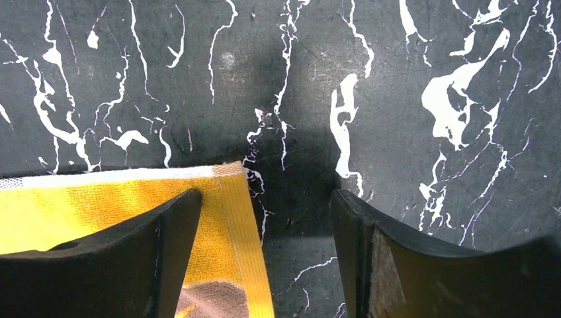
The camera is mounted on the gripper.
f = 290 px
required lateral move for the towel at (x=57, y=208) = left
